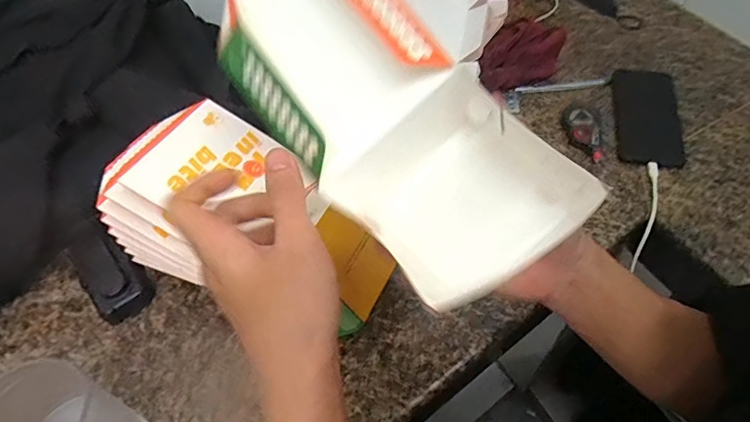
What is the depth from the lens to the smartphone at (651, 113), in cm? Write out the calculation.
Edges: (649, 70), (660, 167)
Physical span parallel to the image plane ≈ 12.6 cm
Span in pixels = √((660 − 649)² + (167 − 70)²) = 98 px
Focal length ≈ 490 px
Distance from the camera = focal length × physical span / span in pixels = 490 × 12.6 / 98 = 63.0 cm
